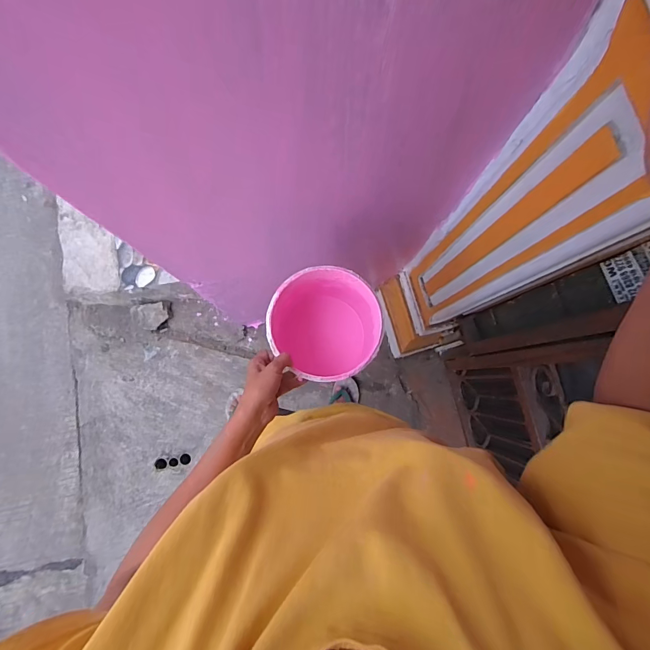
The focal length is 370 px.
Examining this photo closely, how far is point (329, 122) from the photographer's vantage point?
438 millimetres

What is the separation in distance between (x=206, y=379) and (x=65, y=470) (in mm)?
604

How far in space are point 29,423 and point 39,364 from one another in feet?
0.73

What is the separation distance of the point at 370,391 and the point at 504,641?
4.237 feet

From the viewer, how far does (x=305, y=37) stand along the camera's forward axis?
12.64 inches

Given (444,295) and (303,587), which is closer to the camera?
(303,587)

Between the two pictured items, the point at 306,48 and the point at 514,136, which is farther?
the point at 514,136

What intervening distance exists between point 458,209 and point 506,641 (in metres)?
0.76

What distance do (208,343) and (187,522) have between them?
1.34 meters

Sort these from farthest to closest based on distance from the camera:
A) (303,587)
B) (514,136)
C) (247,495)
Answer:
(514,136) → (247,495) → (303,587)

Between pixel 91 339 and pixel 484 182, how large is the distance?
148.8 cm

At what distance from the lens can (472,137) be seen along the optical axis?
0.57 metres

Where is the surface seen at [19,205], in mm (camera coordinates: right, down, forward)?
(-1260, -495, 1517)

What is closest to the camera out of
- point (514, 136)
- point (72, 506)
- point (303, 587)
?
point (303, 587)

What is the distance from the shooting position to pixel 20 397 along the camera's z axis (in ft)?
4.58

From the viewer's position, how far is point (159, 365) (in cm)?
148.2

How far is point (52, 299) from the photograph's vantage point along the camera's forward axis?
4.870ft

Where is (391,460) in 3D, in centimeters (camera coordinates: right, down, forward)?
(5.0, 10.3, 27.9)

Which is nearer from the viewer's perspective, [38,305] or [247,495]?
[247,495]

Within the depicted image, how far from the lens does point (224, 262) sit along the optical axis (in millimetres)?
813

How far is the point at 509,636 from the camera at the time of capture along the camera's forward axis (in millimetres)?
168

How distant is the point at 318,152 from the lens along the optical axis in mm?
489

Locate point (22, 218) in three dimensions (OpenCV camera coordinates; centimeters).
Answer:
(-123.6, -43.7, 150.4)
